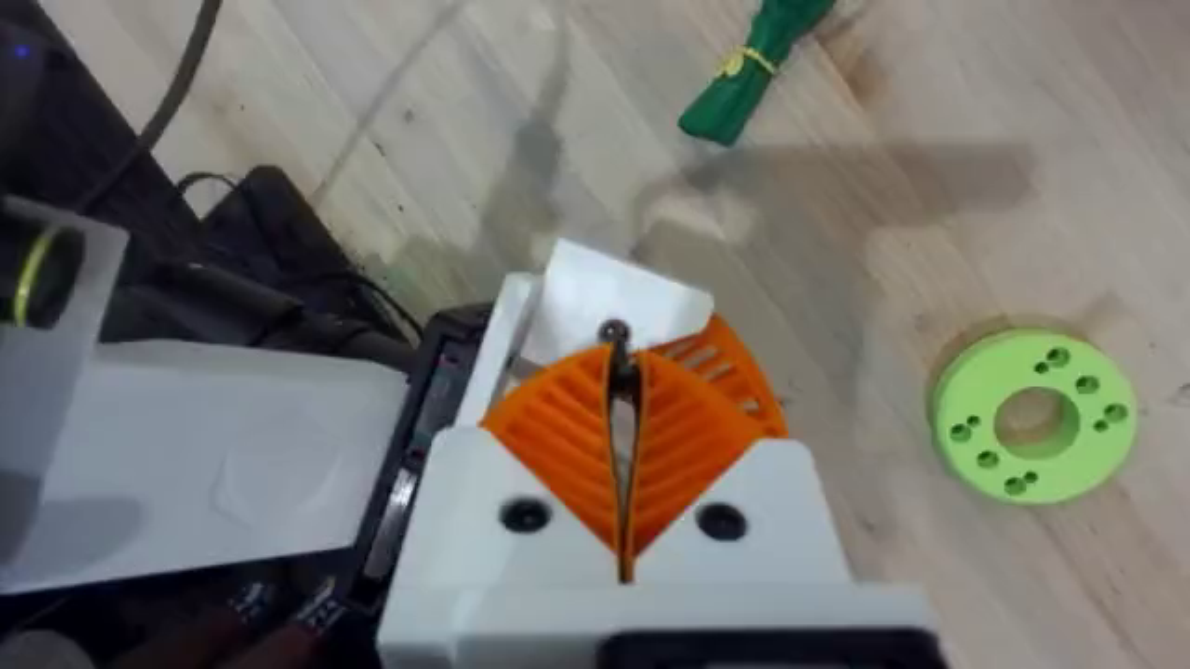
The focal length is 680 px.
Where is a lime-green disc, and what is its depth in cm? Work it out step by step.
Position in the image: (1044, 472)
Opposite edges: (1033, 329), (1033, 502)
Apparent size = 502 - 329 = 173 px
Real size ≈ 9.1 cm
Depth = focal length * real size / apparent size = 680 * 9.1 / 173 = 35.8 cm
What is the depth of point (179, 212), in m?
0.443
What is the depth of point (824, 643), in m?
0.091
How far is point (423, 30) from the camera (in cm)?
38.7
